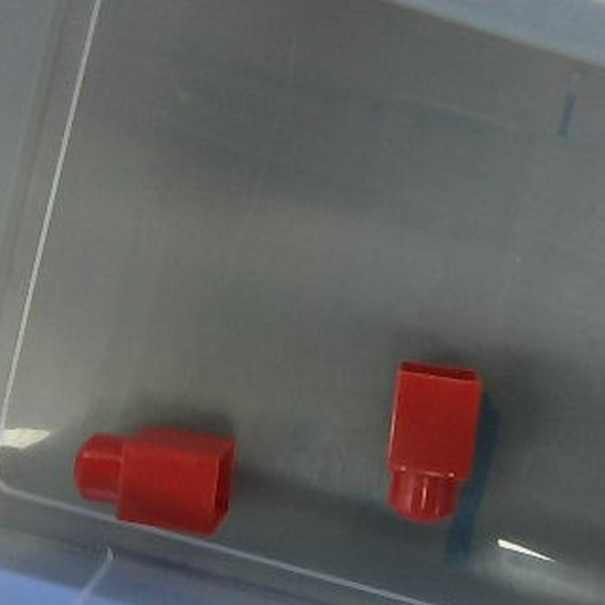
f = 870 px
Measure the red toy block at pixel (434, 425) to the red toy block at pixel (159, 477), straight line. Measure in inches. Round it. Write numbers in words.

four inches

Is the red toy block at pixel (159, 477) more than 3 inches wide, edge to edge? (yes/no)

no

